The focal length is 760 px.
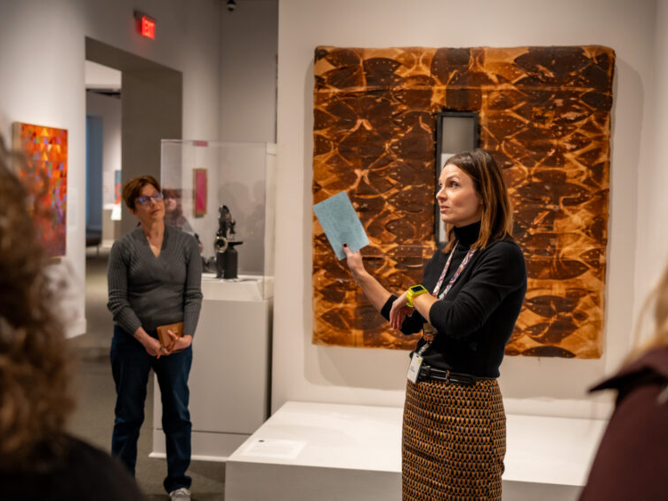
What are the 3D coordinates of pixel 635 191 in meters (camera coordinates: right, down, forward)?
(1.71, -0.33, 4.27)

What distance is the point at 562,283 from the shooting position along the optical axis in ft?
14.1

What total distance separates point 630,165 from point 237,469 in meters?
2.69

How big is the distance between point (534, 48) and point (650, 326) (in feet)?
5.43

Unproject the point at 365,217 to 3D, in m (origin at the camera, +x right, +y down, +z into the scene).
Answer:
(0.18, -0.19, 4.44)

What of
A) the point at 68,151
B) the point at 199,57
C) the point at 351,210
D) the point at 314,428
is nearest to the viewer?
the point at 351,210

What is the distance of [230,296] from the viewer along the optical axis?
4.63m

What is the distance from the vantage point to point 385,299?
272 cm

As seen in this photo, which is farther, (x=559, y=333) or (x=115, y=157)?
(x=115, y=157)

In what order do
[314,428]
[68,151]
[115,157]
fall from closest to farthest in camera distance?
[314,428], [68,151], [115,157]

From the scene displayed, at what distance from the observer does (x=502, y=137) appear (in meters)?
4.28

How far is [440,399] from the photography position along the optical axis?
2.33m

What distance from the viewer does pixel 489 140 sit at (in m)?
4.29

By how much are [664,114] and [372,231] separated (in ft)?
5.62

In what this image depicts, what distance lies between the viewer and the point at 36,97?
271 inches

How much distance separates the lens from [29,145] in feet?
22.0

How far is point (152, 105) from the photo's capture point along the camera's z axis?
9630 mm

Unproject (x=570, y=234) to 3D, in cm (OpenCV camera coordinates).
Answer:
(134, -9, 426)

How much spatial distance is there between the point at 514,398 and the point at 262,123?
22.4 feet

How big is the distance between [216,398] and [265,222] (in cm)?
110

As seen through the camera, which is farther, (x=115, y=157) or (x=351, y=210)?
(x=115, y=157)

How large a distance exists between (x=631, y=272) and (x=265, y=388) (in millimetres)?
2251

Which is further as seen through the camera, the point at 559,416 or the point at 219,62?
the point at 219,62
